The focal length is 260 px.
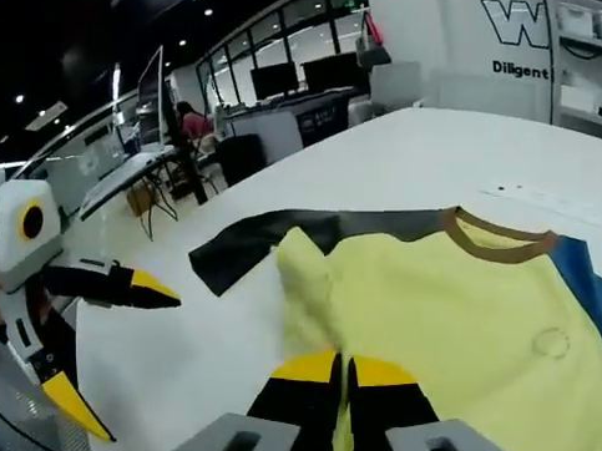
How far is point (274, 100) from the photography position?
8.634 feet

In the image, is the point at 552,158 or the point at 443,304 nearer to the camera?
the point at 443,304

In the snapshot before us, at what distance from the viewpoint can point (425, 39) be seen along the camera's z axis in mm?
1670

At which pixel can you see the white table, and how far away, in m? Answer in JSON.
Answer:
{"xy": [424, 160], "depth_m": 0.429}

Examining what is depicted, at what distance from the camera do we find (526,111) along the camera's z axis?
0.62 m

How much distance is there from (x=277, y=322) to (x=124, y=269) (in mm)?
145

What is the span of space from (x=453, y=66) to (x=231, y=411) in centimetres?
265.5

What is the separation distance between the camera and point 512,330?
0.440ft

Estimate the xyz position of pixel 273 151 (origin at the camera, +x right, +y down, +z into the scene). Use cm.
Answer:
(-26.2, -67.6, 234.1)

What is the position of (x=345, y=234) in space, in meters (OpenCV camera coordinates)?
(0.048, 0.010, 0.276)

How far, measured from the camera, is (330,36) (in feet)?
9.92

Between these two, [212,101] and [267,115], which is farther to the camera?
[212,101]

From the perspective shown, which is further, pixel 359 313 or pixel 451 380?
pixel 359 313

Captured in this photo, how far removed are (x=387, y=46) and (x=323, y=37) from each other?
1641 millimetres

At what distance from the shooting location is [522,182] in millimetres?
292

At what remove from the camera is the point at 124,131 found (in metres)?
3.94

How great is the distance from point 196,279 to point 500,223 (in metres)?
0.37

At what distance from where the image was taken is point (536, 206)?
0.785ft
